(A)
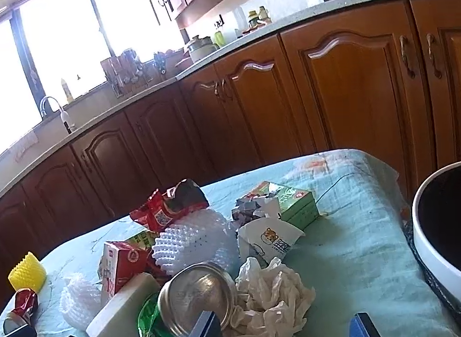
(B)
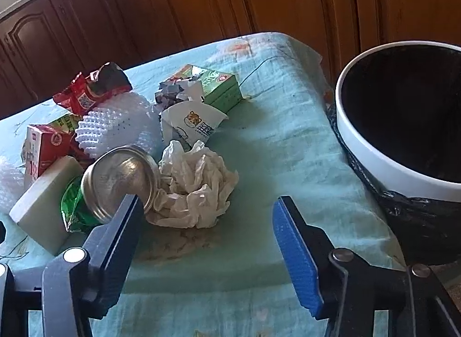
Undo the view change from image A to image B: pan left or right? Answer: left
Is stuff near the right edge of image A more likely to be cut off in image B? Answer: no
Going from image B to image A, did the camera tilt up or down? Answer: up
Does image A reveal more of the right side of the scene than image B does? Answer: no
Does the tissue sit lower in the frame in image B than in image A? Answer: no
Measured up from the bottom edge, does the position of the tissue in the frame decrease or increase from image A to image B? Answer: increase
